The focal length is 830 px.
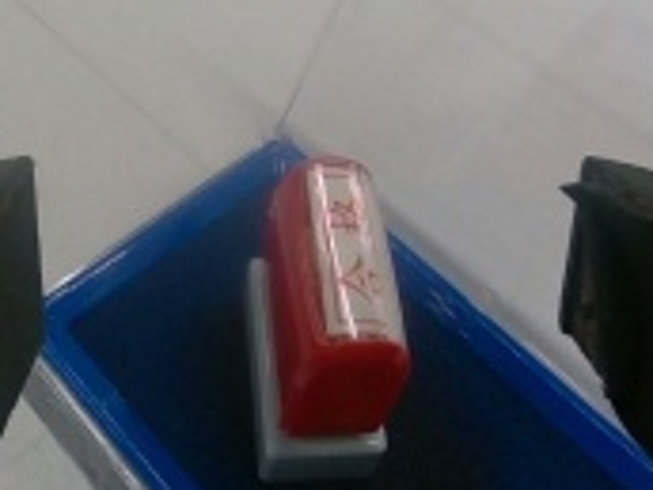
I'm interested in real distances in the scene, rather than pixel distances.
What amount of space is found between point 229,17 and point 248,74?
0.084 feet

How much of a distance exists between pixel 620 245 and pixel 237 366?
10.5 cm

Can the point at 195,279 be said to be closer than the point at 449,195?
Yes

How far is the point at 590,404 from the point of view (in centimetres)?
20.7

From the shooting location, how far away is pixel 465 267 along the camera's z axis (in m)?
0.221

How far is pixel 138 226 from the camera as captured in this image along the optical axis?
0.215m

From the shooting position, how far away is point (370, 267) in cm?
14.5

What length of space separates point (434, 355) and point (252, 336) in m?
0.042

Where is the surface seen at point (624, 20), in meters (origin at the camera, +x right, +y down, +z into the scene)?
(0.065, -0.050, 0.187)

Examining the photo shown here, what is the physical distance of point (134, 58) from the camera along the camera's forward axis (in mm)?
244

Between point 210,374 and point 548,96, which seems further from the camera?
point 548,96

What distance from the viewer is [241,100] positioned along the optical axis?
0.792 ft

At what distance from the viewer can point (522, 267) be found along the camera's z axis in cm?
22.4

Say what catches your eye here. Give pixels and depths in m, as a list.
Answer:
- lid (643, 74): 0.193 m
- stamp (335, 298): 0.141 m

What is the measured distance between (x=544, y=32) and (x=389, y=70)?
4.2 cm

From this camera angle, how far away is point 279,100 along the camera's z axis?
243 millimetres

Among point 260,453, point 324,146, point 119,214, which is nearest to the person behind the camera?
point 260,453

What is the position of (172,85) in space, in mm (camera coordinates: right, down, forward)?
(-46, -48, 241)
